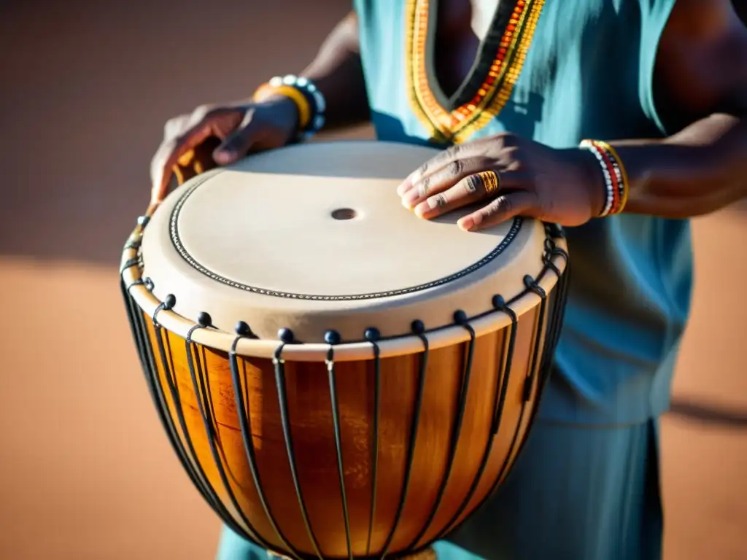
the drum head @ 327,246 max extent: 34 cm.
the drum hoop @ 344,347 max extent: 34 cm.
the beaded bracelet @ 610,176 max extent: 7 cm.
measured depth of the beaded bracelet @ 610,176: 111 cm.
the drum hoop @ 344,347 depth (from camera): 98 cm.
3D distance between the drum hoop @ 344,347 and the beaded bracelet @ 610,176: 30 cm.
